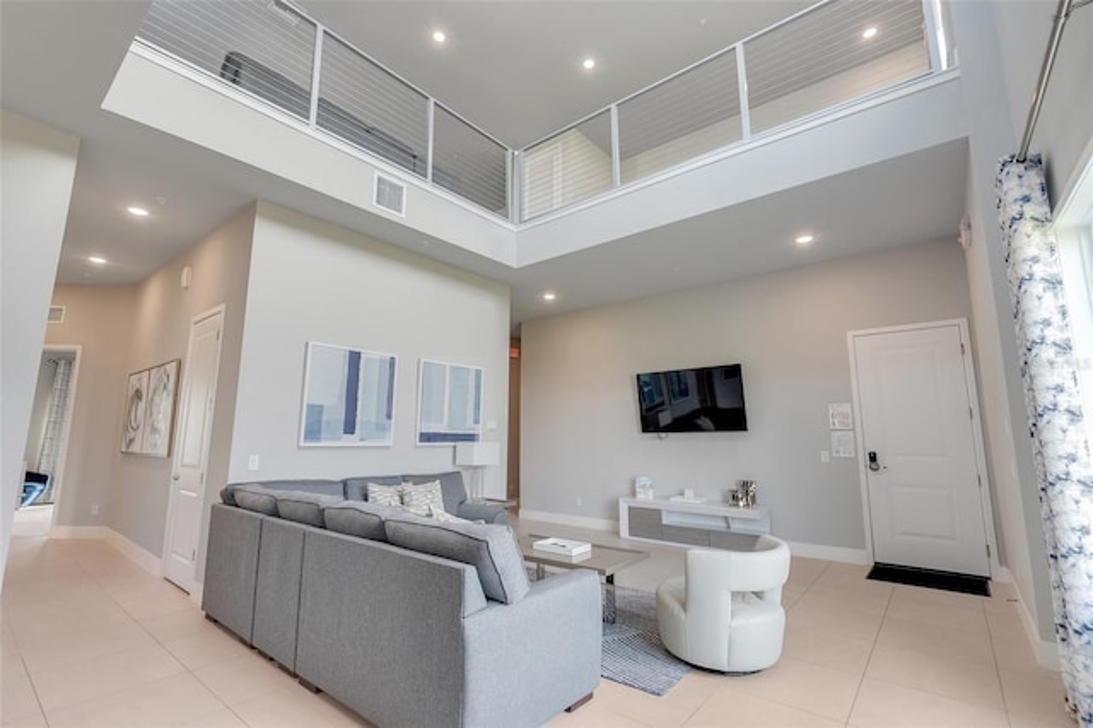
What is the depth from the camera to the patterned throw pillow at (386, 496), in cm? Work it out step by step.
Opposite edges: (366, 493), (401, 495)
Real span across the view ~ 30.6 cm
Span in the image = sqrt((401 - 366)**2 + (495 - 493)**2) = 35 px
Focal length ~ 500 px
Depth = focal length * real span / span in the image = 500 * 30.6 / 35 = 437.1 cm
